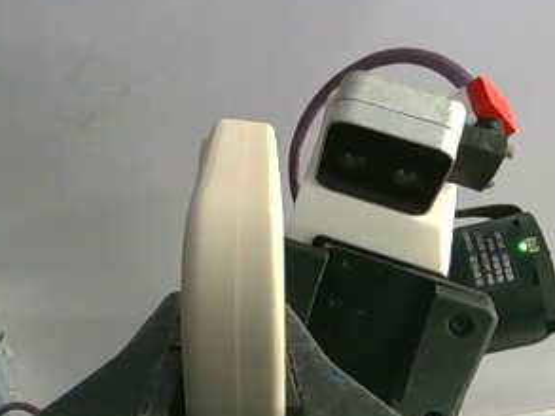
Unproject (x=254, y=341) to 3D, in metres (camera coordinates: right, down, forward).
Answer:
(-0.003, 0.016, 0.090)

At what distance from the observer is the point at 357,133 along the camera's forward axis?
0.779 ft

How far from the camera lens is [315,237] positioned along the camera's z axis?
263 mm

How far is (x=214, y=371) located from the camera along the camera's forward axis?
0.09 metres

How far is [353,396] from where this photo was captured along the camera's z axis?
93 millimetres

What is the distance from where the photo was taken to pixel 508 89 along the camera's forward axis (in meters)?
0.68

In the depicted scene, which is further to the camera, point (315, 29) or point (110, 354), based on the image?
point (110, 354)

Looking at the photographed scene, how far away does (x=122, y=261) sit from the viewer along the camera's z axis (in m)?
0.77

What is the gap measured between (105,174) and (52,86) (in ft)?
0.33

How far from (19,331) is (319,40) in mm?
460

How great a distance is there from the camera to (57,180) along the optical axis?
0.73m

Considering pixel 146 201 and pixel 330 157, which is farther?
pixel 146 201

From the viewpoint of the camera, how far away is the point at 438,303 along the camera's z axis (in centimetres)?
24.0

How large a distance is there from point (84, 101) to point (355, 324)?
509mm

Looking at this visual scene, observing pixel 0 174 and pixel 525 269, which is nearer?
pixel 525 269

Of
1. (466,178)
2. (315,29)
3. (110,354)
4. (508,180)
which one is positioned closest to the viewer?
(466,178)

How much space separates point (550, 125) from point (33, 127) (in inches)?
19.09

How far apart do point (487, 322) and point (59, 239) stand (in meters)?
0.60

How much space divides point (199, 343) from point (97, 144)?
2.128 feet

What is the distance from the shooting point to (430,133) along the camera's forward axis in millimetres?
233

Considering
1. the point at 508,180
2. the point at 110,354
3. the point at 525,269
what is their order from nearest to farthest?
the point at 525,269 < the point at 508,180 < the point at 110,354

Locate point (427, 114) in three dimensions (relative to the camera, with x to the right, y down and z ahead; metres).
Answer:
(0.047, -0.029, 0.236)

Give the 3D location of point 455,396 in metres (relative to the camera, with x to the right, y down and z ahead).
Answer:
(0.056, 0.060, 0.236)
